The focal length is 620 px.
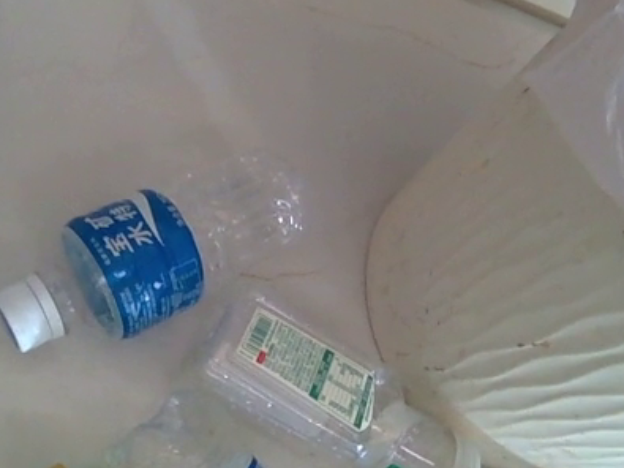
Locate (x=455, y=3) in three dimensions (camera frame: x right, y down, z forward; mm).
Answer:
(120, -192, 545)

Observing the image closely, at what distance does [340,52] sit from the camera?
465 mm

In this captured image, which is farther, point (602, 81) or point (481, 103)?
point (481, 103)

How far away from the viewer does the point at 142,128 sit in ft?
1.211

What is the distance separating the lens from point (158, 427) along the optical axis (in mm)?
256

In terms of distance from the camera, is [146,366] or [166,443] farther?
[146,366]

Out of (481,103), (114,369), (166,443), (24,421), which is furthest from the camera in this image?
(481,103)

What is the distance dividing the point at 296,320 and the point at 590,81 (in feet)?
0.525

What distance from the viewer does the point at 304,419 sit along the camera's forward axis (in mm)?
282

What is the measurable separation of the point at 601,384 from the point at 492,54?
0.356 m

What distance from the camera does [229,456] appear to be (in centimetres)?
26.2

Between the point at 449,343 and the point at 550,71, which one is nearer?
the point at 550,71

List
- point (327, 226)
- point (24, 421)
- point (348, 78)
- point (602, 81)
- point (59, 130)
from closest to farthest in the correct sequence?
1. point (602, 81)
2. point (24, 421)
3. point (59, 130)
4. point (327, 226)
5. point (348, 78)

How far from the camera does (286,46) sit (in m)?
0.445

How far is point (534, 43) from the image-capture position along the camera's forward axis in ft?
1.874

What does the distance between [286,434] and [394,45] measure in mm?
322

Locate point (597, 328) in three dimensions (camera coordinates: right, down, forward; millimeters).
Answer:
(106, 35, 238)

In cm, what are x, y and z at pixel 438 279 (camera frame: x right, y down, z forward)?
(6.3, 2.3, 31.8)

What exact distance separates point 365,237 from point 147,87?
0.545 feet

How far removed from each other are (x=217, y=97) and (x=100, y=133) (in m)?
0.082

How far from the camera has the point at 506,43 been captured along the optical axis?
0.553 meters

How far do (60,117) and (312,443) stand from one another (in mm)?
227

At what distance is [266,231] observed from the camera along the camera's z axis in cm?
31.5
